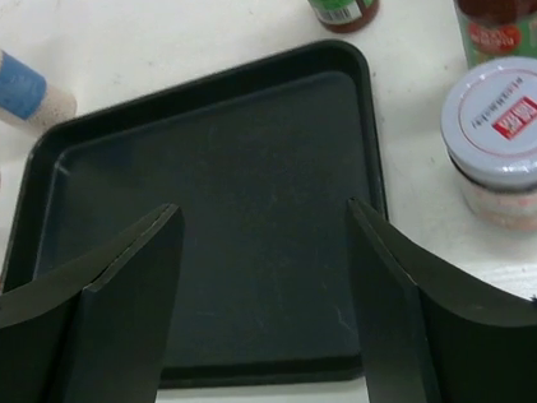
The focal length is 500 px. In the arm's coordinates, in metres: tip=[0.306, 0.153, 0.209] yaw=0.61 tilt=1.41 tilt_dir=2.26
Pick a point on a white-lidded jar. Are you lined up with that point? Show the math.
White-lidded jar: pixel (513, 116)
Spot straight below the gripper: (413, 322)
Gap right in the picture ≈ 0.079 m
Gap up in the picture ≈ 0.067 m
Picture right, in the arm's axes = (cos(yaw), sin(yaw)) = (cos(0.61), sin(0.61)) = (0.820, 0.573)
Picture up, in the arm's axes = (-sin(yaw), cos(yaw)) = (-0.573, 0.820)
Move = gap right × picture right + gap up × picture up = 0.079 × (0.820, 0.573) + 0.067 × (-0.573, 0.820) = (0.026, 0.100) m
Goal = tip + move = (0.306, 0.153) + (0.026, 0.100) = (0.332, 0.253) m
Distance to move = √(0.026² + 0.100²) = 0.103 m
Lined up (within 0.02 m)? 0.103 ≥ 0.02, so no
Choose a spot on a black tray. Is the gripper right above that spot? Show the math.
Black tray: pixel (260, 146)
Spot straight below the gripper: (413, 322)
Gap right in the picture ≈ -0.099 m
Gap up in the picture ≈ 0.144 m
Picture right, in the arm's axes = (cos(yaw), sin(yaw)) = (cos(0.61), sin(0.61)) = (0.820, 0.573)
Picture up, in the arm's axes = (-sin(yaw), cos(yaw)) = (-0.573, 0.820)
Move = gap right × picture right + gap up × picture up = -0.099 × (0.820, 0.573) + 0.144 × (-0.573, 0.820) = (-0.164, 0.061) m
Goal = tip + move = (0.306, 0.153) + (-0.164, 0.061) = (0.142, 0.214) m
Distance to move = √((-0.164)² + 0.061²) = 0.175 m
Lined up (within 0.02 m)? 0.175 ≥ 0.02, so no
